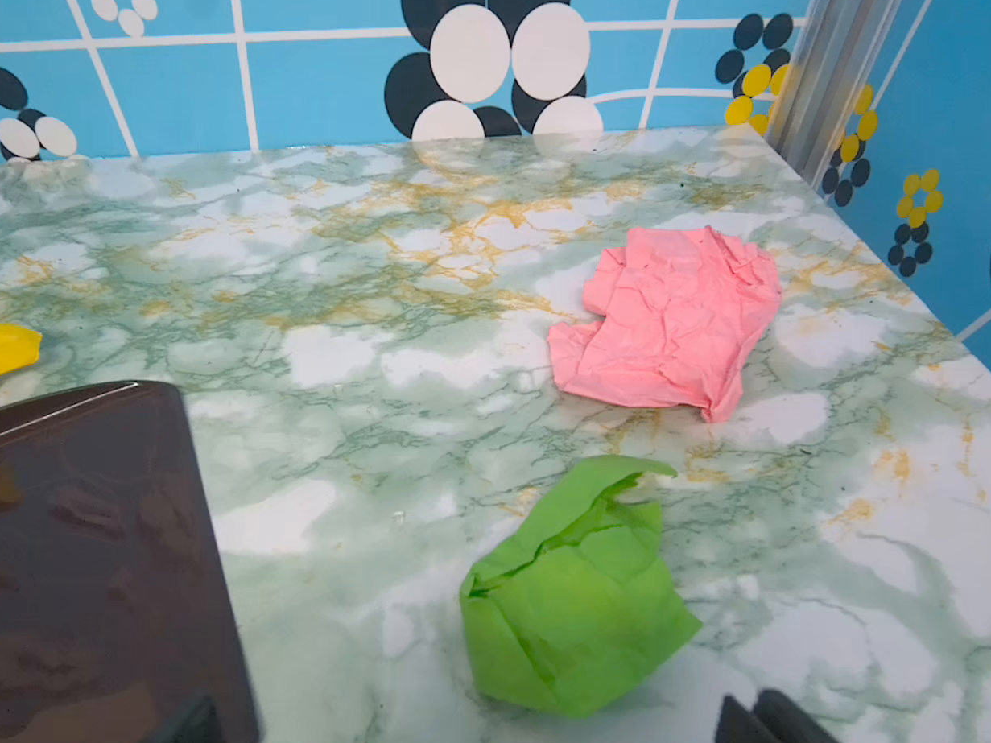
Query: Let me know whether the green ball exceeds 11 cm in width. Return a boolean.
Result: false
